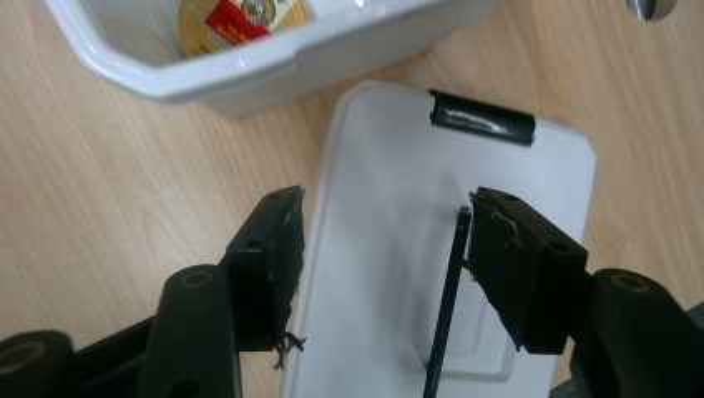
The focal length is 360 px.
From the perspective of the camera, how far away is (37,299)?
209 millimetres

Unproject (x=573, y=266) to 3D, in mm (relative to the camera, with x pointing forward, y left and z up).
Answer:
(71, -44, -14)

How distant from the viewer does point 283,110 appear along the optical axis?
226 mm

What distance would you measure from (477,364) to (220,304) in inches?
8.82

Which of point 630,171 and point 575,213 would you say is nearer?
point 575,213

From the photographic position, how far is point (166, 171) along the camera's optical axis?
0.217 m

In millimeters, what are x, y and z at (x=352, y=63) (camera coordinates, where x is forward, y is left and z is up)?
(193, -1, 72)

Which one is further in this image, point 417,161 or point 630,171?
point 630,171

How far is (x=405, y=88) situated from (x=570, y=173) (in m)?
0.121

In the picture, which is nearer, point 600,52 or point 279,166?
point 279,166

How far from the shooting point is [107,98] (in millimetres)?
209

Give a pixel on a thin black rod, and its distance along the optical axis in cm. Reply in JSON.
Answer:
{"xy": [444, 305], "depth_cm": 19.2}

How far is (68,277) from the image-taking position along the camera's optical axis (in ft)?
0.694

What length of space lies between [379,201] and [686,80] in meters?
0.268

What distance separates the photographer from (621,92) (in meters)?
0.269

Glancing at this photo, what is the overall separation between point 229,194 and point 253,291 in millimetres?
161

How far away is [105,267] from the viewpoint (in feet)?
0.704

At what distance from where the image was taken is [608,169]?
0.272 meters
